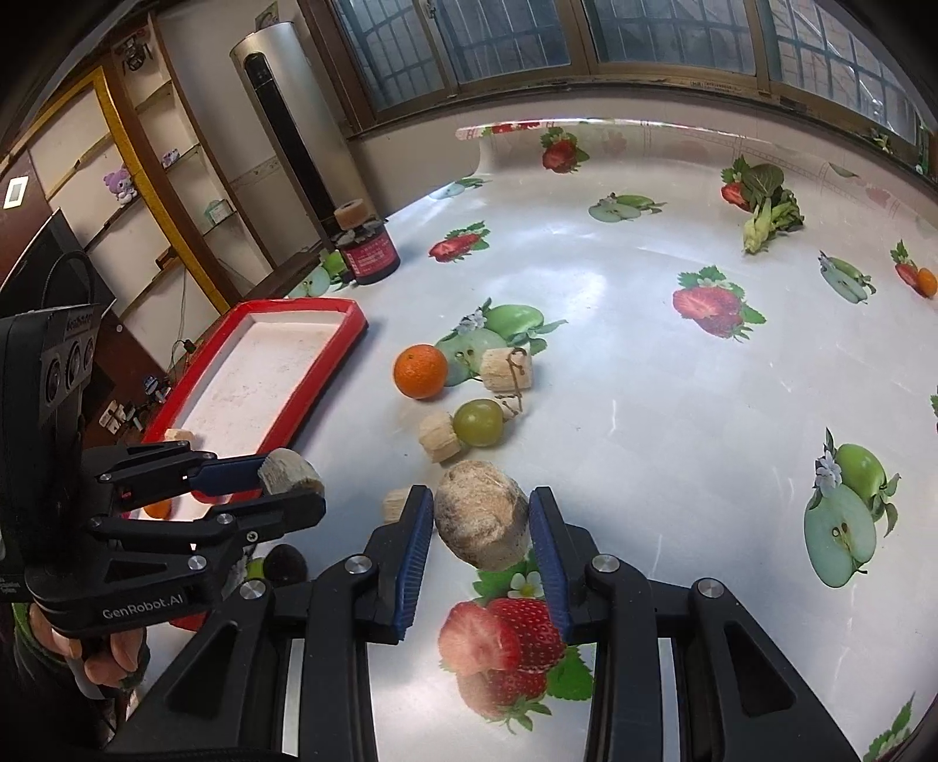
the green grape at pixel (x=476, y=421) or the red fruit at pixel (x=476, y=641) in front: red fruit
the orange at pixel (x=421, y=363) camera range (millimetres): 222
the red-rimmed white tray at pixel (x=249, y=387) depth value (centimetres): 30.1
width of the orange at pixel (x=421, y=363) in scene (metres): 0.035
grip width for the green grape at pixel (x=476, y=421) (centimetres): 2.7
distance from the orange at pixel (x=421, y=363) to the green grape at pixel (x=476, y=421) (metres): 0.058
